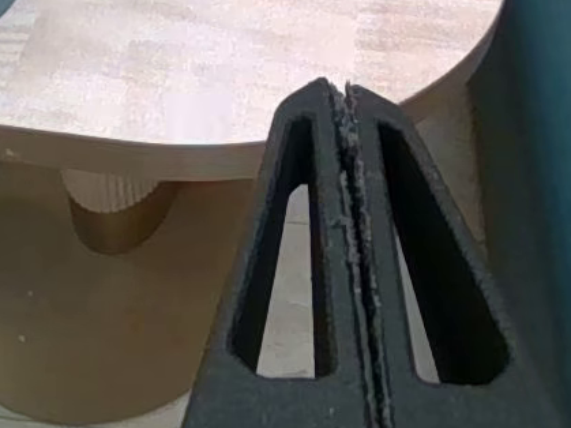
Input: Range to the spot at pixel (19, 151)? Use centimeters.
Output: around 32.5 centimeters
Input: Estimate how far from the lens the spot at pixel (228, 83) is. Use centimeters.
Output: around 33.8 centimeters
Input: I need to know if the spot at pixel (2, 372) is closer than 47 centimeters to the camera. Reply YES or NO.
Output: NO
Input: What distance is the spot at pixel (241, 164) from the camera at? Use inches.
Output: around 12.9 inches
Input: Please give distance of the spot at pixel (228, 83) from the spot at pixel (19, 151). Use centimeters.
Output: around 8.3 centimeters
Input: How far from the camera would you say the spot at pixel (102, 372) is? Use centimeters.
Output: around 103.6 centimeters
